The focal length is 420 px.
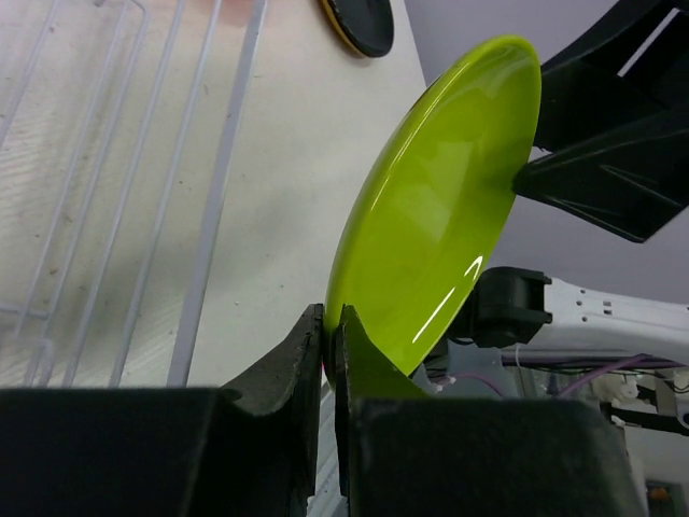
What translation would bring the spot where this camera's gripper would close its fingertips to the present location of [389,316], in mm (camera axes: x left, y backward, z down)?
(-25, -41, 0)

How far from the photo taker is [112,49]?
0.252 metres

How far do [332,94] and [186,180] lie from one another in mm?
222

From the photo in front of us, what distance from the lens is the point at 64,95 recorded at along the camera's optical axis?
22.8cm

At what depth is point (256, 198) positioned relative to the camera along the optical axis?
34.0cm

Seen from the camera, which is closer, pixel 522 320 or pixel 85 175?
pixel 85 175

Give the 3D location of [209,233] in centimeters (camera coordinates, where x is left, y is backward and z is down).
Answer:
(9.9, -29.4, -2.0)

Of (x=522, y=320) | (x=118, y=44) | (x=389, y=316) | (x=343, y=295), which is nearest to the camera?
(x=343, y=295)

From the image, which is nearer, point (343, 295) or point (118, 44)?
point (343, 295)

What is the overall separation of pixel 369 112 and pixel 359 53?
0.222 ft

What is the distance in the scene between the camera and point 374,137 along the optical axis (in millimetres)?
515

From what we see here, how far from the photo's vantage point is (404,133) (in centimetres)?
11.6

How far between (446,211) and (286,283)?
0.628 ft

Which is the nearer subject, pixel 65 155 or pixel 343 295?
pixel 343 295

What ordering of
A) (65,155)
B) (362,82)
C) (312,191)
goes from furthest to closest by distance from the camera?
(362,82) > (312,191) > (65,155)

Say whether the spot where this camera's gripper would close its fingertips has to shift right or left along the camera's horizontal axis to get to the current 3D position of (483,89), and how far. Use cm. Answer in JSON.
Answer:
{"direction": "right", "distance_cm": 5.9}

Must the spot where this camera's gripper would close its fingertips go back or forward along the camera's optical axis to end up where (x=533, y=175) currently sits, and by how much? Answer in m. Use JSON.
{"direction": "forward", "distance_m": 0.032}

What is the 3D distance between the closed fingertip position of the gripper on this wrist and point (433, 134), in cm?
8.4

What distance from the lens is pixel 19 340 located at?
200 mm

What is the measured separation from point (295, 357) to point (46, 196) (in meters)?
0.198

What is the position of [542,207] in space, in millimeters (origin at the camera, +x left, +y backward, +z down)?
(-332, -727, -95)

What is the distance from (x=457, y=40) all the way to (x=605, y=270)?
464 millimetres

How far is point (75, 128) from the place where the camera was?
0.759 ft

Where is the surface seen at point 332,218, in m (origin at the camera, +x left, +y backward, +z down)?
(0.019, -0.423, -0.044)

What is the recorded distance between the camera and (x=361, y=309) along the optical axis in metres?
0.165

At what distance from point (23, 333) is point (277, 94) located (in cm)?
27.0

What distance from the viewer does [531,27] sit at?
24.45 inches
